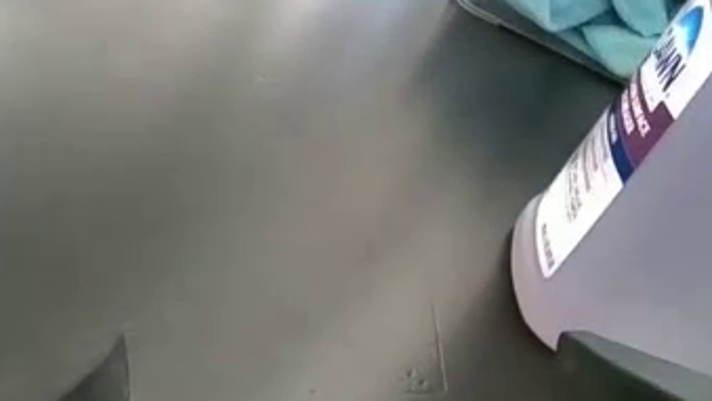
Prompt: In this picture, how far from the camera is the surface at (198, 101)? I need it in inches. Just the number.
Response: 11.4

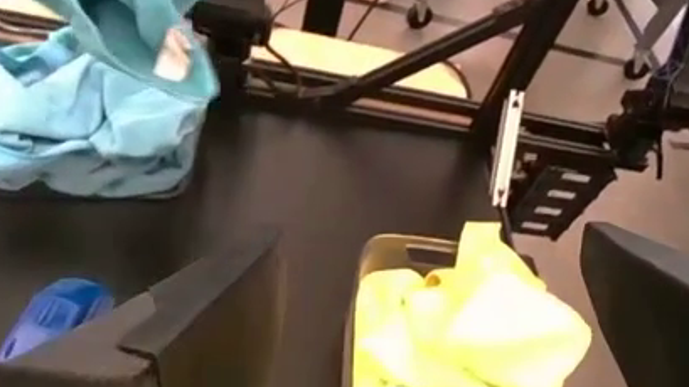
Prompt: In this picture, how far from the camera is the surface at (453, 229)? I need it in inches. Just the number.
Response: 26.0

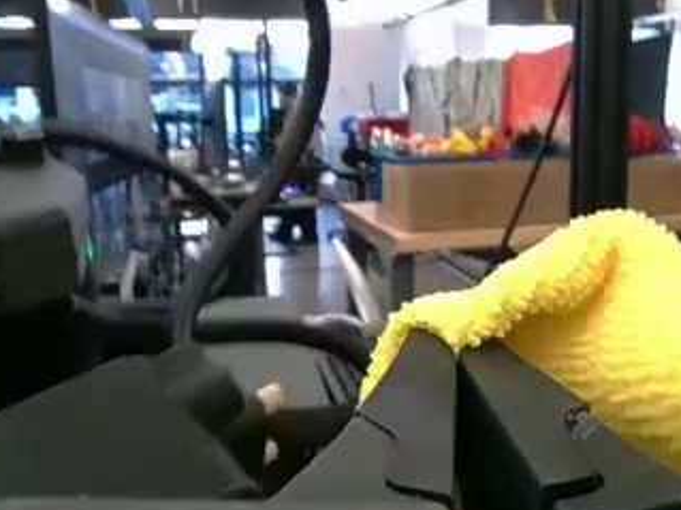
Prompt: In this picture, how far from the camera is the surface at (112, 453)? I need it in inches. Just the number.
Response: 4.8

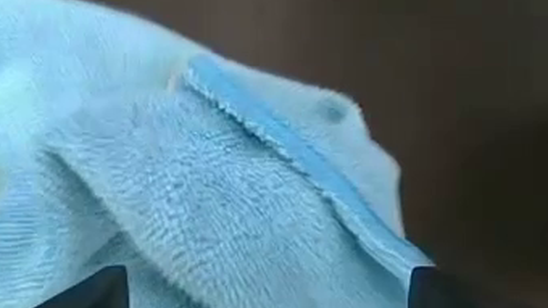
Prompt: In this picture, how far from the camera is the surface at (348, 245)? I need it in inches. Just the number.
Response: 5.5

